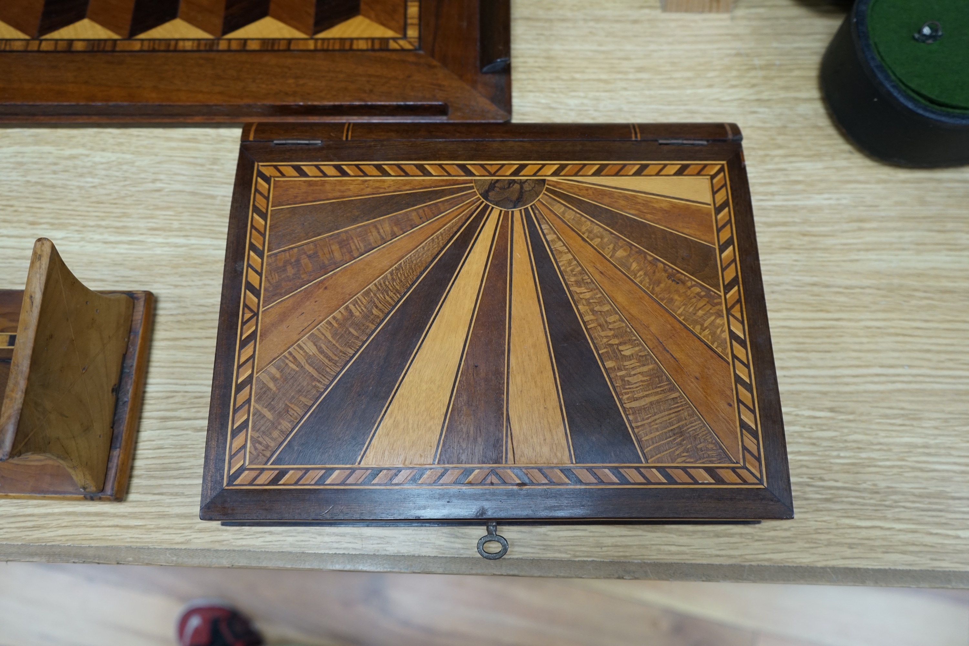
Okay, and how long is the marquetry sunray box, in cm? A rough figure will do. Return JSON.

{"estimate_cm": 34}

camera to the marquetry sunray box distance pls
Give it in cm. A rough figure will do. Return JSON.

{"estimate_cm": 51}

